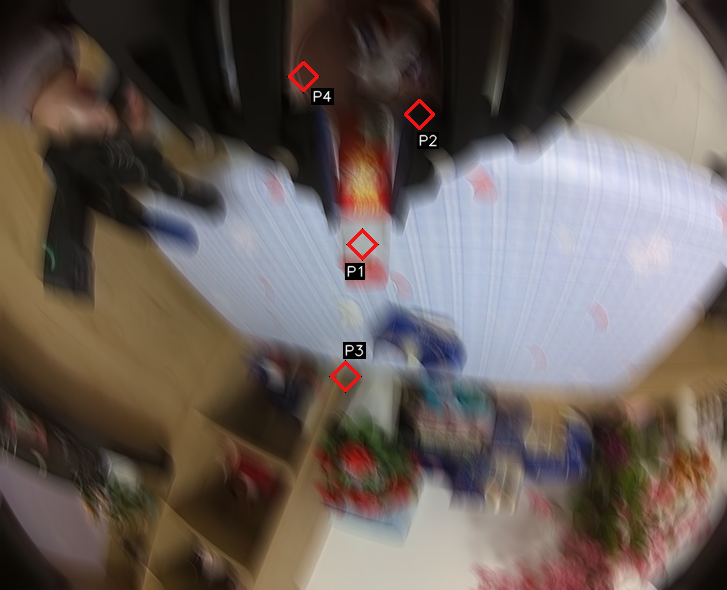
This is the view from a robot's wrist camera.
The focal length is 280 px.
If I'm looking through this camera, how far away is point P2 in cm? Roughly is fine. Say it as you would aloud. Six centimetres.
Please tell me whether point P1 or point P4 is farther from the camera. Point P4.
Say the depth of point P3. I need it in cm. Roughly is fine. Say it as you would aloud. Eighty centimetres.
